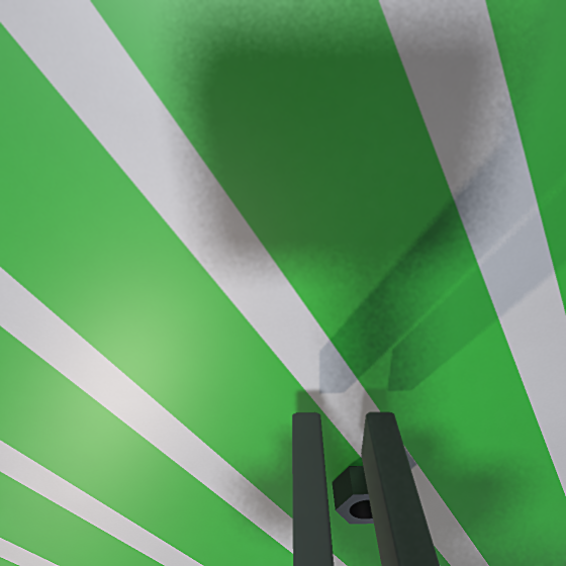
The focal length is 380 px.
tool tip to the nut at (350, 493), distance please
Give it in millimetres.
36mm
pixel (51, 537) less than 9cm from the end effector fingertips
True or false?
false
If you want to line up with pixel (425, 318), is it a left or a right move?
right
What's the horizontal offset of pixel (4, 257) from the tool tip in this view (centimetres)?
8.1cm to the left
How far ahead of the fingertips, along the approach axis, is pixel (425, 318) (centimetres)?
1.0cm
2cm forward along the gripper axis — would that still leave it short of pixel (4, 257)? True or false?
false
